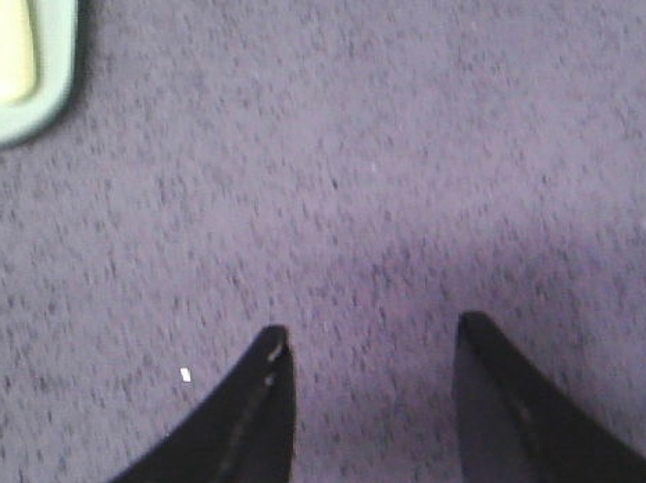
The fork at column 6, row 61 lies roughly 25.8 centimetres from the fingertips.
